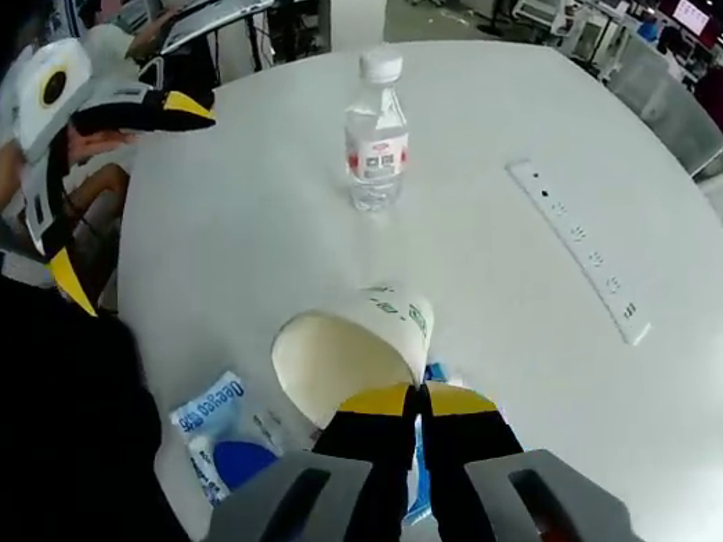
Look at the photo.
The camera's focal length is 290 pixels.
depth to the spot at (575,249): 29.7cm
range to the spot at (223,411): 23.4cm
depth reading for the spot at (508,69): 49.3cm
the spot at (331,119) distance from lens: 40.4cm
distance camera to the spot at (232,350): 27.0cm
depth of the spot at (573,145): 38.0cm
